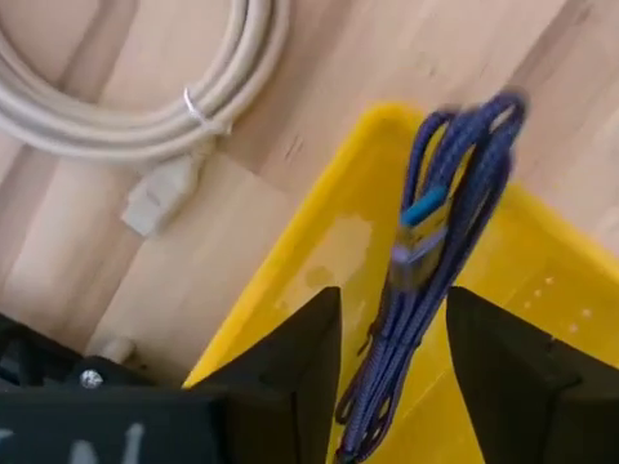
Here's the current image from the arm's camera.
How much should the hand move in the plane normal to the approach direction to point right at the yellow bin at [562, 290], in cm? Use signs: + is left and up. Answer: [-7.1, -2.2]
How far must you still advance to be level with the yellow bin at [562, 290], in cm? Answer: 5.3
